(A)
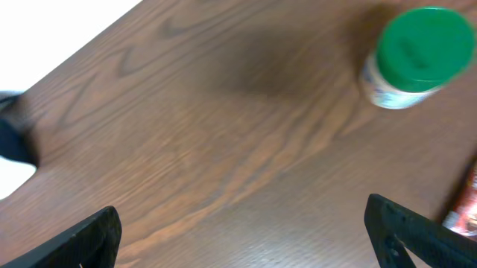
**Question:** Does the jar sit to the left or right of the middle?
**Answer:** Right

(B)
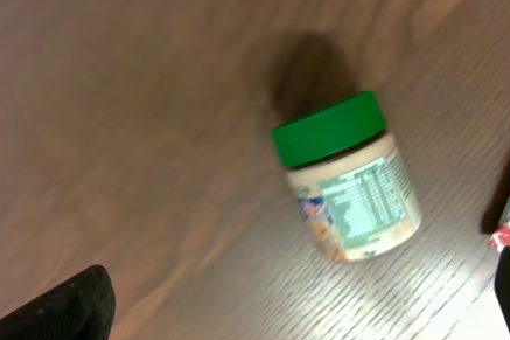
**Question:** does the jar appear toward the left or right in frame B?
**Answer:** Right

